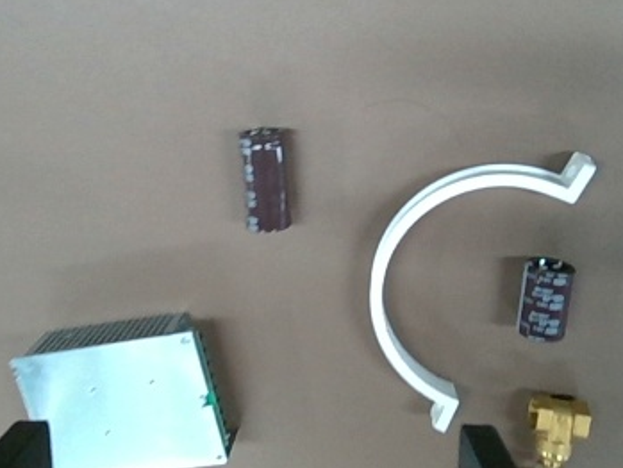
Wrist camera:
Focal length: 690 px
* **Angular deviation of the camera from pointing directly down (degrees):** 18 degrees
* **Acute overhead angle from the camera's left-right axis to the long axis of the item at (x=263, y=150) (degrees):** 87 degrees
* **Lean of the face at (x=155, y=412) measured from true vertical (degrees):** 90 degrees
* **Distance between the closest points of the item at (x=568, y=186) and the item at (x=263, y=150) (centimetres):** 5.6 centimetres
